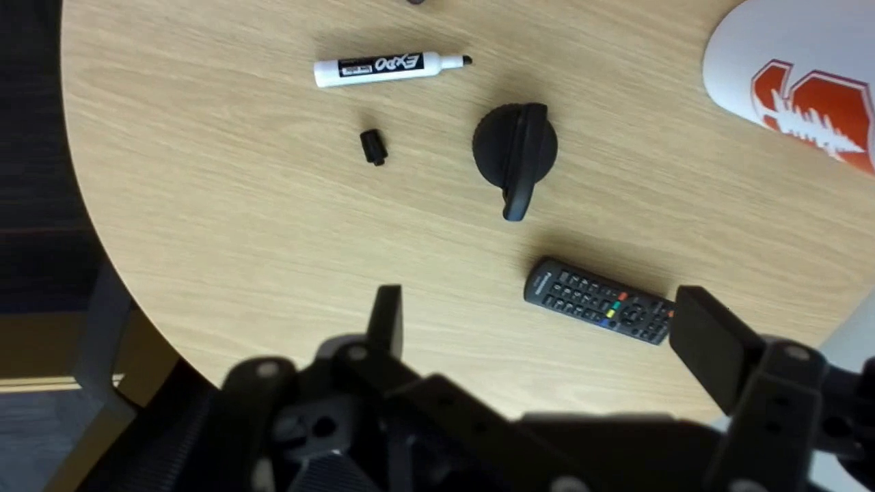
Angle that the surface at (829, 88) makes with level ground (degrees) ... 90
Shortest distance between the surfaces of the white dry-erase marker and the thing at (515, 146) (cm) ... 3.9
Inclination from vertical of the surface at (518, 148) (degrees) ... 11
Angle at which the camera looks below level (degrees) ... 62
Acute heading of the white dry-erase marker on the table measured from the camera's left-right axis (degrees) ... 5
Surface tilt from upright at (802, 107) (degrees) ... 1
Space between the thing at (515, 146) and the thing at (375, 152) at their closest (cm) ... 7.0
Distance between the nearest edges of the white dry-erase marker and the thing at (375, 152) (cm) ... 3.9
